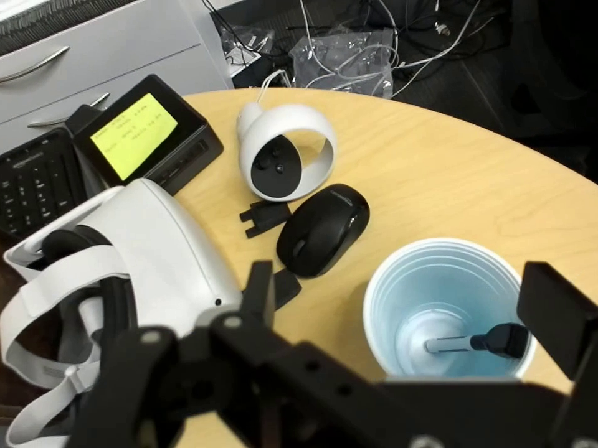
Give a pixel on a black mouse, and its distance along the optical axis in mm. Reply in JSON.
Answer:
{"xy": [322, 231], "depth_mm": 397}

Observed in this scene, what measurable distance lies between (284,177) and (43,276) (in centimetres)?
21.7

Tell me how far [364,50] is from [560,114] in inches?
31.82

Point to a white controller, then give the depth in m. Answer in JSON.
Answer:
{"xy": [286, 149], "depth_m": 0.446}

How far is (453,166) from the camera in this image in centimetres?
42.9

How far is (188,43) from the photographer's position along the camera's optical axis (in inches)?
42.87

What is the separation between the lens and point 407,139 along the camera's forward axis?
454 millimetres

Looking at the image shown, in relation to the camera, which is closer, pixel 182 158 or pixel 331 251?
pixel 331 251

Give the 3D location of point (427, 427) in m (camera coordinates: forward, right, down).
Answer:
(0.073, 0.021, 0.033)

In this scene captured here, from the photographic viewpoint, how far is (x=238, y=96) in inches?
20.56

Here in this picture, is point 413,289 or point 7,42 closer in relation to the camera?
point 413,289

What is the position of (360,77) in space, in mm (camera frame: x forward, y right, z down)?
(1359, 183, -437)

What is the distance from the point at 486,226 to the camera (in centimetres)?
39.7

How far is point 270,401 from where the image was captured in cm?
9.4

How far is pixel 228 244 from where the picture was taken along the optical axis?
445mm

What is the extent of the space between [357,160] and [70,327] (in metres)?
0.31

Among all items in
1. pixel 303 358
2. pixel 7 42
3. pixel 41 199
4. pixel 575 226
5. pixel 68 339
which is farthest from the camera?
pixel 7 42

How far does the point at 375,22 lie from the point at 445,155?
46.69 inches

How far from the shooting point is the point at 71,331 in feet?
1.34
